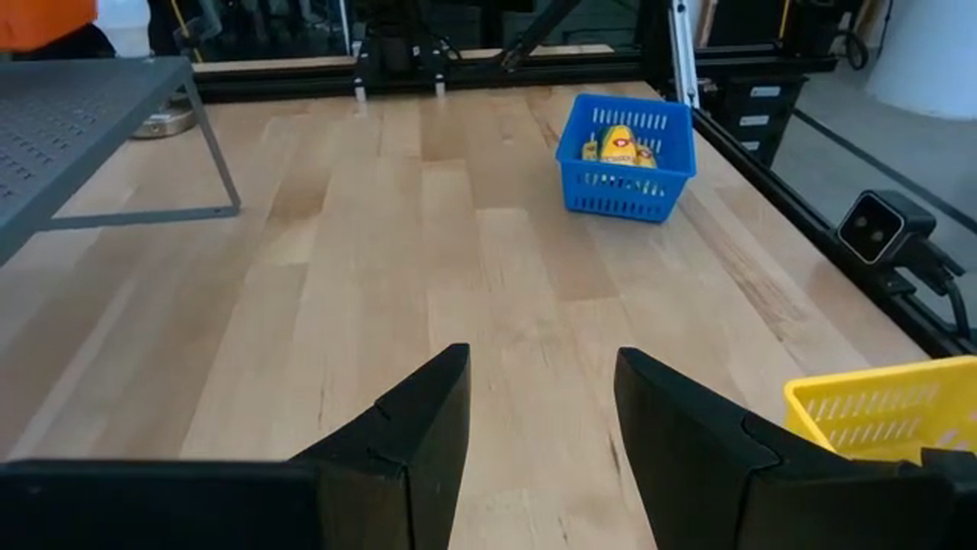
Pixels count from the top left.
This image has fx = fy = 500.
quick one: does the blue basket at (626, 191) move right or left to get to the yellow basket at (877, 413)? right
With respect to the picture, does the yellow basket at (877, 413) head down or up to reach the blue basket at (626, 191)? up
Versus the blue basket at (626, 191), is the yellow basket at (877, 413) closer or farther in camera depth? closer
